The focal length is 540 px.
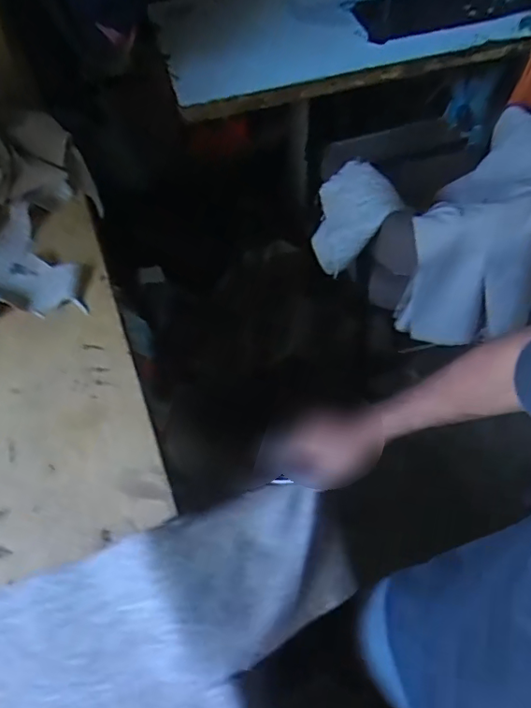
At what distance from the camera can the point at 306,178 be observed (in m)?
1.564

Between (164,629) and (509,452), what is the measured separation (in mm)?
1016

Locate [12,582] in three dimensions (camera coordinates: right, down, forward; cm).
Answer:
(-29.8, 26.9, 64.1)

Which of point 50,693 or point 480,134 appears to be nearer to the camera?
point 50,693

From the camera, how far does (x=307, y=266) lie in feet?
6.067

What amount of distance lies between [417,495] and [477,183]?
782 mm

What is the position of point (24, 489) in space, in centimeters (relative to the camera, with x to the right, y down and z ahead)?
(-31.4, 17.7, 71.0)

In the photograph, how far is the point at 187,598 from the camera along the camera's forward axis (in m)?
0.630

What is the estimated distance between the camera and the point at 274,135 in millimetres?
1333

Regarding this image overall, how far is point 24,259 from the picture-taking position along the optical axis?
0.918m

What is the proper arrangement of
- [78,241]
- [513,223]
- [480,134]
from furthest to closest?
[480,134]
[513,223]
[78,241]

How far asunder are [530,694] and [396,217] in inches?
34.65

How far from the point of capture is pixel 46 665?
602 mm

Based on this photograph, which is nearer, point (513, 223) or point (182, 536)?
point (182, 536)

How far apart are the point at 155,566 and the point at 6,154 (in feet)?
2.716

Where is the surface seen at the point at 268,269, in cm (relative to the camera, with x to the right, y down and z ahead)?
(1.1, -28.7, 186.0)

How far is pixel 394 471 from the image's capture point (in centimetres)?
139.4

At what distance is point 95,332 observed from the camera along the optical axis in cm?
83.5

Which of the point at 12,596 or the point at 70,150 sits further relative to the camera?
the point at 70,150

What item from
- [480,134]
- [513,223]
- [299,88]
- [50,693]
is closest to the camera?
[50,693]

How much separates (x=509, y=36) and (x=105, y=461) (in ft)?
4.135

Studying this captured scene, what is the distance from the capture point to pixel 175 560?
64.9 cm

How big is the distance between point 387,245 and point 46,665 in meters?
0.904
